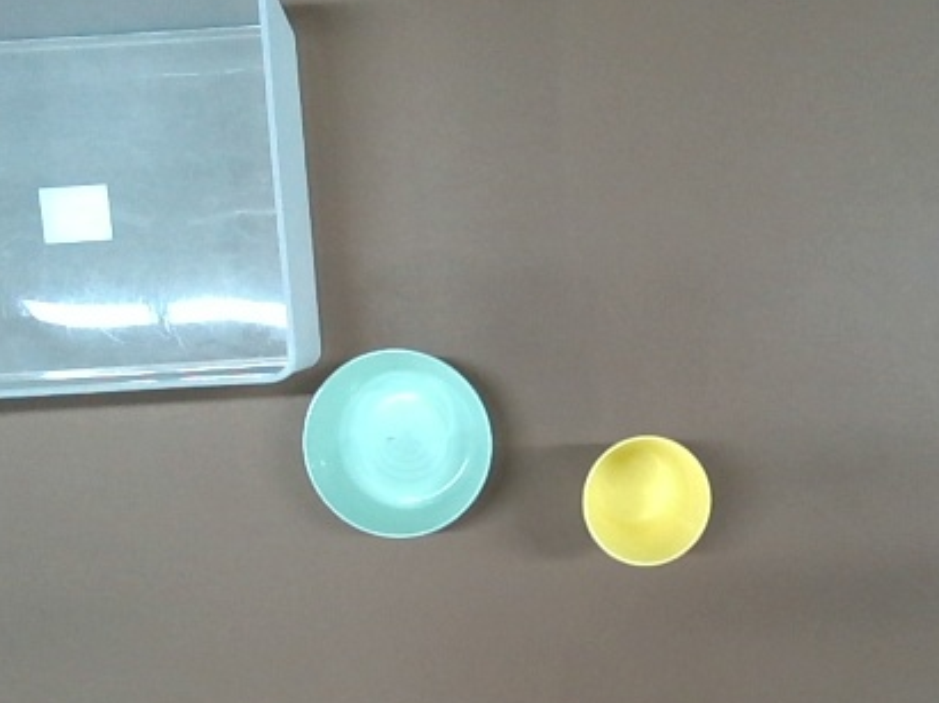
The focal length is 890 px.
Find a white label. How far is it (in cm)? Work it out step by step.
Location: (76, 211)
Edge pixels: (43, 217), (109, 212)
Size in the image = √((109 − 43)² + (217 − 212)²) = 66 px
Real size ≈ 4.4 cm
Depth = focal length × real size ÷ size in the image = 890 × 4.4 ÷ 66 = 59.3 cm
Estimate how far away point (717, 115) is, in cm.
57.7
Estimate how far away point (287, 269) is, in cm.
49.8
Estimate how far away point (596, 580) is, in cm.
61.5
